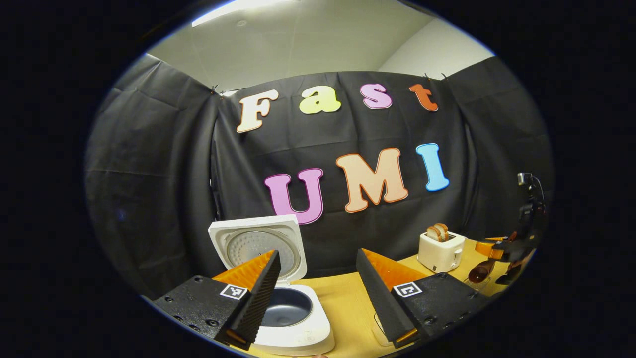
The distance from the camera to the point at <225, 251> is 317 mm.
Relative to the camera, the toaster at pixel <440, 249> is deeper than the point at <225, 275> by 281 mm.
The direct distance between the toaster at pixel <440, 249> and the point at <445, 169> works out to 569 mm.
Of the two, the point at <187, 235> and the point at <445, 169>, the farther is the point at <445, 169>.
